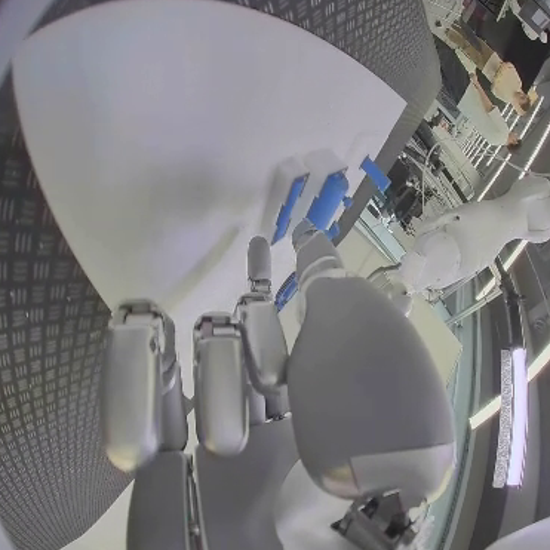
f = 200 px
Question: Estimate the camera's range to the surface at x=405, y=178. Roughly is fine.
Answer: approximately 53 inches

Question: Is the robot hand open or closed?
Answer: It looks open.

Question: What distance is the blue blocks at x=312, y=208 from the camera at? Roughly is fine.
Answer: approximately 6 inches

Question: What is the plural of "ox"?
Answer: Oxen

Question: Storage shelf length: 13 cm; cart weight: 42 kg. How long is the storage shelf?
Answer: 13 cm

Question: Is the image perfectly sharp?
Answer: No, it's a bit soft and blurry.

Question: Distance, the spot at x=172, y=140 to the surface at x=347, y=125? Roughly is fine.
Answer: approximately 6 inches

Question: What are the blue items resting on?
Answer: The blue items are on a white surface.

